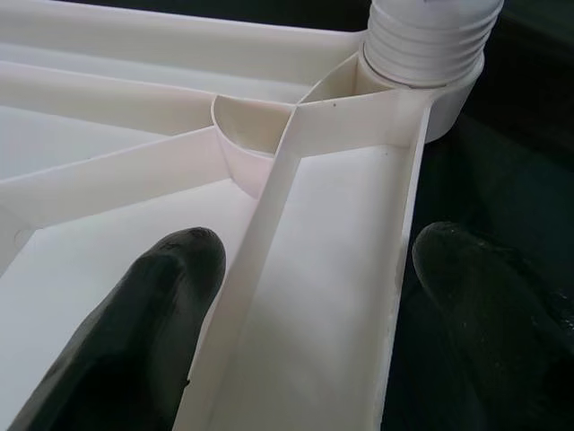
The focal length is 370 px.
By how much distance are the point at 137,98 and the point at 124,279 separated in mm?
134

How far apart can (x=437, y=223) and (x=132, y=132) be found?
0.541 feet

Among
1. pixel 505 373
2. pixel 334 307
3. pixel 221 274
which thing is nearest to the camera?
pixel 505 373

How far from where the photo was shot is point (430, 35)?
138 millimetres

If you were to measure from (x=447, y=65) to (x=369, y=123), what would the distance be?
0.130 ft

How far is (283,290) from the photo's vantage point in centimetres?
14.5

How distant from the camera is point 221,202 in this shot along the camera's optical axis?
0.171 meters

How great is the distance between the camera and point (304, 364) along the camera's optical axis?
127 millimetres

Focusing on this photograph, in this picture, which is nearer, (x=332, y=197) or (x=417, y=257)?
(x=417, y=257)

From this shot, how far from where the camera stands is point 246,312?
0.141 metres

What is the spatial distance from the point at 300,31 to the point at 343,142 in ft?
0.195

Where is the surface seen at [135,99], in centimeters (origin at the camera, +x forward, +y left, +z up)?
(17.9, 7.5, 5.7)

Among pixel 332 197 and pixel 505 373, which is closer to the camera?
pixel 505 373

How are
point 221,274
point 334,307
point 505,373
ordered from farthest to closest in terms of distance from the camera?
point 334,307 → point 221,274 → point 505,373

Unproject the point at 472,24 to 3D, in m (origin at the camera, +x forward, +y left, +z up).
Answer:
(0.132, -0.068, 0.070)

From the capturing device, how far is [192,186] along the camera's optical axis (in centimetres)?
17.5

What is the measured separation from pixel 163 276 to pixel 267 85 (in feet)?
0.535

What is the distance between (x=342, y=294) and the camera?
0.461 feet

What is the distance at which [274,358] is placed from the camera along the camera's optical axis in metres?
0.129

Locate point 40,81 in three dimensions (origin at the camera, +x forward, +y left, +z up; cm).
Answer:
(18.6, 12.6, 6.8)

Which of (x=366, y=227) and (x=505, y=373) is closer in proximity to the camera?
(x=505, y=373)

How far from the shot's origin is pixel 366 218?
6.29 inches

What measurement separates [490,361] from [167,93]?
0.164 meters
